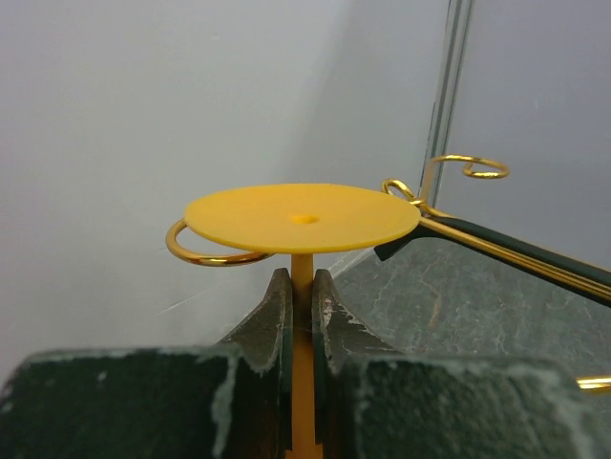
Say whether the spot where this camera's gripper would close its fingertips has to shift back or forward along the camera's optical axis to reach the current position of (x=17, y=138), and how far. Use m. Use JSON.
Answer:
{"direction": "forward", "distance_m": 0.109}

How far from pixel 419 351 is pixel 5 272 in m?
0.43

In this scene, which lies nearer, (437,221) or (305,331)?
(305,331)

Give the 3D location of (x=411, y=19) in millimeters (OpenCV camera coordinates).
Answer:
(153, -317, 561)

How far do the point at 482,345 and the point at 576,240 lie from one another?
323mm

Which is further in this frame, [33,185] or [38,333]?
[38,333]

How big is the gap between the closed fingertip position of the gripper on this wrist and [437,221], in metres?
0.08

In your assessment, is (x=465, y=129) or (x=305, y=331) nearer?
(x=305, y=331)

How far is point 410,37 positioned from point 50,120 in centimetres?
50.7

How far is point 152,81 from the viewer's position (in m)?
0.31

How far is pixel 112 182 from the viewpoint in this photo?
0.31 m

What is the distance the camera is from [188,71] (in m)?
0.33

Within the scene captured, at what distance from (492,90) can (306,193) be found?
25.91 inches

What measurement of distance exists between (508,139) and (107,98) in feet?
2.12

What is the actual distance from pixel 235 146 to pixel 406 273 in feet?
1.21

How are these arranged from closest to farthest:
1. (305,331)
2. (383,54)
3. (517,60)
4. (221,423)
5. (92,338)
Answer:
1. (221,423)
2. (305,331)
3. (92,338)
4. (383,54)
5. (517,60)

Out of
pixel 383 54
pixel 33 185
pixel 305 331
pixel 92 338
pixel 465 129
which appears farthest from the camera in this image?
pixel 465 129

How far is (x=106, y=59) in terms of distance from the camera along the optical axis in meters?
0.28

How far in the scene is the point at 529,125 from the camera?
2.108ft

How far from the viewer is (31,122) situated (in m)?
0.26

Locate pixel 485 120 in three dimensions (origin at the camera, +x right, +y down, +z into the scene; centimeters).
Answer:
(32.4, -20.3, 68.9)

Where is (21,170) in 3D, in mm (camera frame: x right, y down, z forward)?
(-209, -42, 266)

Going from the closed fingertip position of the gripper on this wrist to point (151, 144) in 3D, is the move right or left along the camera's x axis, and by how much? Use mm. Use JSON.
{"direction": "left", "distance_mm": 138}

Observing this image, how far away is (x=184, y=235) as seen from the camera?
1.257 ft

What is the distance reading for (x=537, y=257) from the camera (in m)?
0.16

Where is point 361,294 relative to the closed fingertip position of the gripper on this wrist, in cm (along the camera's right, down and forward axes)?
(7.9, 8.0, 42.3)

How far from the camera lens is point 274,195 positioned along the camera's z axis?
0.14 m
